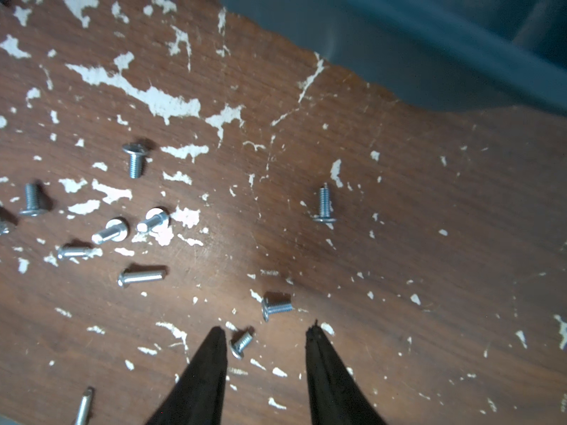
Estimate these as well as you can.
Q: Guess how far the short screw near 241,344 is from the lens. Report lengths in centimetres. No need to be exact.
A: 13 cm
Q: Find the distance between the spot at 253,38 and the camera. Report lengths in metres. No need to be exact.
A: 0.11 m
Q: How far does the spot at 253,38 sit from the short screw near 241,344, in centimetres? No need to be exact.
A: 14 cm
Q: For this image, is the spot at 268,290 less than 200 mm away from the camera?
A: Yep
